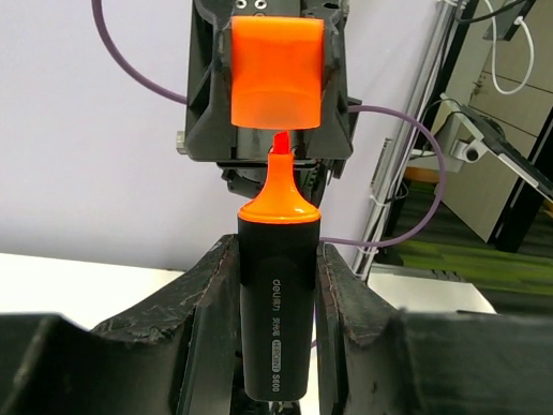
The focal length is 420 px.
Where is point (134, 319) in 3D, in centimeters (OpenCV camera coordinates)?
(-2.7, 2.1, 8.0)

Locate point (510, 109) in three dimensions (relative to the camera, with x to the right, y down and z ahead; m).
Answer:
(1.756, -0.731, 3.051)

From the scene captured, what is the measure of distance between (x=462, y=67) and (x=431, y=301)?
3064 millimetres

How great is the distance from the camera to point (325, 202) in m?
0.81

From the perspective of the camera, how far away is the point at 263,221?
0.14 meters

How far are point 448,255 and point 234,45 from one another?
10.046ft

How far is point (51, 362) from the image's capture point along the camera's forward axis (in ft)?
0.12

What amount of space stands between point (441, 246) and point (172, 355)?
320.8 cm

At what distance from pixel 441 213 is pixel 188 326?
149.88 inches

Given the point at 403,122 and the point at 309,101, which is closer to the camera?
the point at 309,101

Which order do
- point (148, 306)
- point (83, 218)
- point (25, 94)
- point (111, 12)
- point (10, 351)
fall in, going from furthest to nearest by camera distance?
point (83, 218), point (25, 94), point (111, 12), point (148, 306), point (10, 351)

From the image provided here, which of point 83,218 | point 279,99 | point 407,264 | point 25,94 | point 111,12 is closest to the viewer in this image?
point 279,99

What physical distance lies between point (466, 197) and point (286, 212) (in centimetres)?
371.2

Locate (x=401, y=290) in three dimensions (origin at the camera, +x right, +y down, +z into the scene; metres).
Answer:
(0.261, 0.172, 0.868)

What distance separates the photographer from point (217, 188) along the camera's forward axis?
774mm

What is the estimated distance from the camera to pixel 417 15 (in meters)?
0.65

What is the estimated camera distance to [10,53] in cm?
63.9

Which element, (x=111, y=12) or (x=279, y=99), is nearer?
(x=279, y=99)

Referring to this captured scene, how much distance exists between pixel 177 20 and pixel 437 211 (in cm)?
336.7

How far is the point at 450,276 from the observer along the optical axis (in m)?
0.96

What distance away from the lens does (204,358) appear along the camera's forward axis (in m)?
0.08

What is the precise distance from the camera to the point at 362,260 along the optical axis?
0.84 meters

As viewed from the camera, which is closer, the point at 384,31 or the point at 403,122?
the point at 384,31
